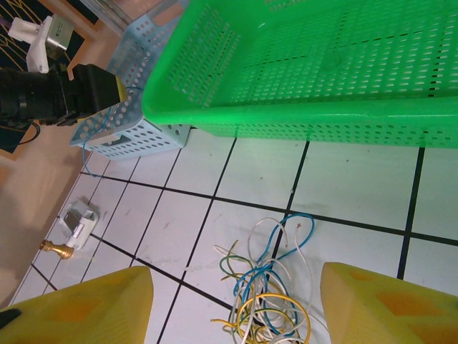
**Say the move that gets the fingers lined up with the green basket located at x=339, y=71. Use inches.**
Slide 4.5 inches to the right and 1.5 inches up.

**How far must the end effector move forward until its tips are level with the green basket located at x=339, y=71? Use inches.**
That'd be 9.9 inches.

